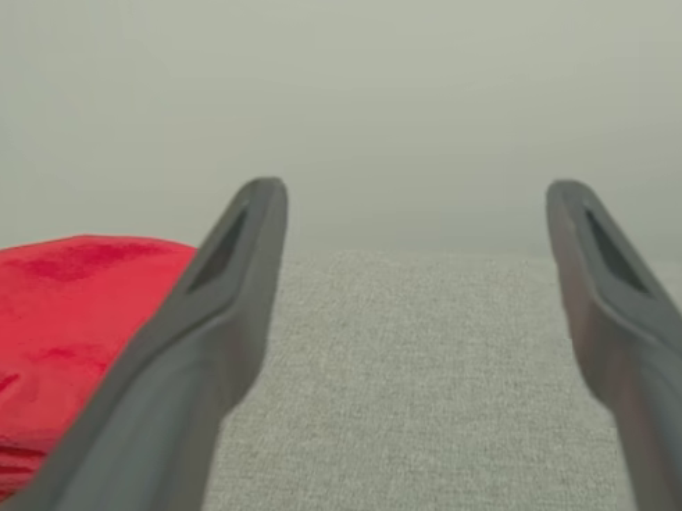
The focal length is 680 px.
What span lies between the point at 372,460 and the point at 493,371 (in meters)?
0.080

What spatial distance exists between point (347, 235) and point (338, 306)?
0.387 meters

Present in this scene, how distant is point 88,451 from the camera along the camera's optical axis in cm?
7.1

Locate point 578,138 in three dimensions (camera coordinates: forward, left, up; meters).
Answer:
(0.673, -0.247, 0.119)

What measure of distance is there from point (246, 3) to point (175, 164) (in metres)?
0.214

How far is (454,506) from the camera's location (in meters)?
0.281

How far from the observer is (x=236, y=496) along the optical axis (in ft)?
0.984

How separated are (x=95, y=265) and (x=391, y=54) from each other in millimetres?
412

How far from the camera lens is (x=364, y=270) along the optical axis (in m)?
0.465

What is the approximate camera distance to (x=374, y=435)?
317 mm

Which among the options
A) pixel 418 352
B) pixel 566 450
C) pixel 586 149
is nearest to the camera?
pixel 566 450

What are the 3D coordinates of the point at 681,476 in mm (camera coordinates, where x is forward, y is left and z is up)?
(63, -32, -21)

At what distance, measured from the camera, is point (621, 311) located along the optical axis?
0.078 metres

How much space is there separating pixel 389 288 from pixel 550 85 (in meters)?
0.343

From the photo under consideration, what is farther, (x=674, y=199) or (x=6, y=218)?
(x=6, y=218)

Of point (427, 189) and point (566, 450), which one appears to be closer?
point (566, 450)

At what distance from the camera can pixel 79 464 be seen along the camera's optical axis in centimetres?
6.9

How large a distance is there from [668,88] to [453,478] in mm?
503

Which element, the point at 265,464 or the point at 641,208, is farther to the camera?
the point at 641,208

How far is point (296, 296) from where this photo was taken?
0.432m

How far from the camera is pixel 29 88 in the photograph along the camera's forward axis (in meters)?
0.809

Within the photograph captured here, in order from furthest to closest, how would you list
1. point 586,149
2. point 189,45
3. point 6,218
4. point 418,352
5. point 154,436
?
point 6,218 > point 189,45 > point 586,149 > point 418,352 > point 154,436

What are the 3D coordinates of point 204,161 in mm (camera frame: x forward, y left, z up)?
(800, 152, 107)
